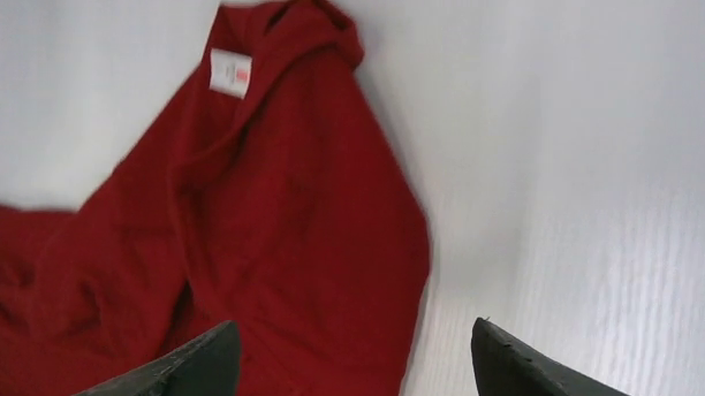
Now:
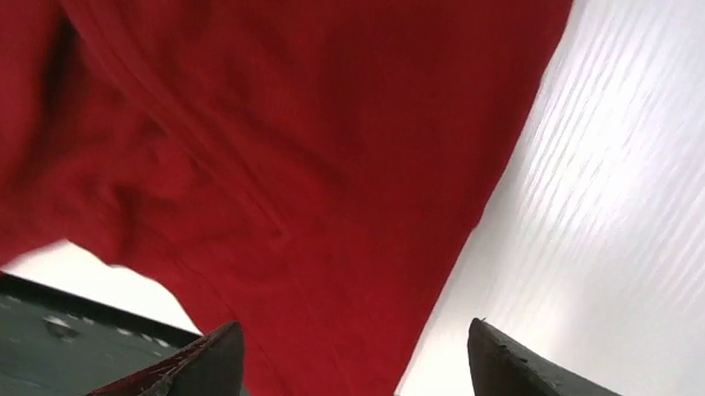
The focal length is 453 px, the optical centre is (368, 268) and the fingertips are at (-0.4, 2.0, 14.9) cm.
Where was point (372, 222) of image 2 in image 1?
[344, 380]
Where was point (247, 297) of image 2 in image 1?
out of view
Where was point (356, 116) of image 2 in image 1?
[327, 320]
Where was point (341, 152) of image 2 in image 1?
[321, 339]
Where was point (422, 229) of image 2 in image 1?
[372, 382]
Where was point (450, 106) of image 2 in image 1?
[377, 311]
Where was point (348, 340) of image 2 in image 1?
out of view
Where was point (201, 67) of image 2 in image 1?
[246, 301]
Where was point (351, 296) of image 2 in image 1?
out of view
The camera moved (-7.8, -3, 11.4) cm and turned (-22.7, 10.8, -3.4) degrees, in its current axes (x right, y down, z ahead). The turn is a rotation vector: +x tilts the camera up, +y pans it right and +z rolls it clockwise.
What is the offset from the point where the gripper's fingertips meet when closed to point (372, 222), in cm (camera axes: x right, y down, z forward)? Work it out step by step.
Same point in image 1: (344, 380)
Lens distortion: small
Without the rotation = (344, 380) rotated by (22.7, -10.8, 3.4) degrees = (255, 194)
Shift in x = 255 − 372 = -117 px
Pixels from centre = 255 − 368 = -113 px
Depth = (focal length × move right − pixels from centre × move ahead) ÷ shift = (453 × (-7.8) − (-113) × 11.4) ÷ (-117) = (-3533.4 − (-1288.2)) ÷ (-117) = -2245.2 ÷ (-117) = 19.2 cm
Right of the camera = (x − centre x) × depth ÷ focal length = (372 − 368) × 19.2 ÷ 453 = 0.2 cm
Down from the camera = (y − centre y) × depth ÷ focal length = (222 − 268) × 19.2 ÷ 453 = -1.9 cm
Offset = (right, down, depth) − fingertips = (0.2, -1.9, 19.2) − (-0.4, 2.0, 14.9) = (0.6, -3.9, 4.3) cm
Between the fingers? no
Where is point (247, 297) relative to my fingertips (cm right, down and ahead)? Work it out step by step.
Same point in image 1: out of view, so can't triangulate
Depth ≈ 22.6 cm
Right of the camera = (x − centre x) × depth ÷ focal length = (247 − 368) × 22.6 ÷ 453 = -6.0 cm
Down from the camera = (y − centre y) × depth ÷ focal length = (297 − 268) × 22.6 ÷ 453 = 1.4 cm
Offset = (right, down, depth) − fingertips = (-6.0, 1.4, 22.6) − (-0.4, 2.0, 14.9) = (-5.6, -0.6, 7.7) cm
Between the fingers? no
